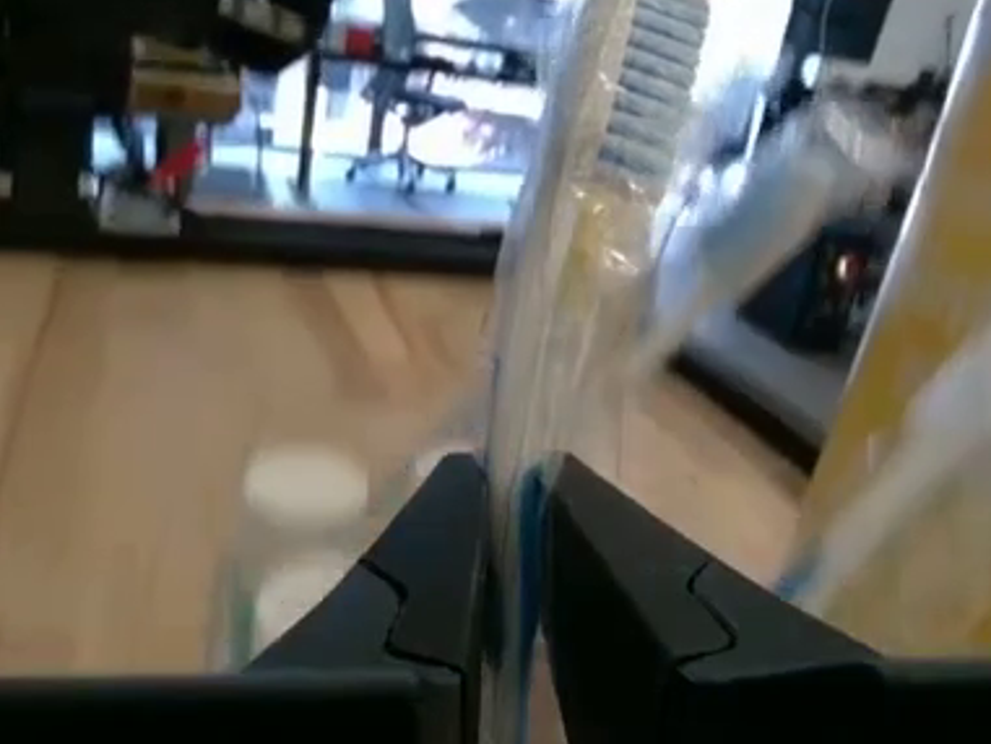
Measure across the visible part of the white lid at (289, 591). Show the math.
True span ≈ 1.4 cm
Edge pixels: (254, 622), (334, 552)
Apparent span = √((334 - 254)² + (622 - 552)²) = 106 px
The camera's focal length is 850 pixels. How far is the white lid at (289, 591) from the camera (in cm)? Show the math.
Distance = focal length · true span / apparent span = 850 · 1.4 / 106 = 11.2 cm
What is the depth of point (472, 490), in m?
0.092
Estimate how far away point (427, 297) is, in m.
0.554
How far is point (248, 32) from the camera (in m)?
0.410
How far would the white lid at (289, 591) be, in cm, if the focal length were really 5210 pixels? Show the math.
Distance = focal length · true span / apparent span = 5210 · 1.4 / 106 = 68.8 cm
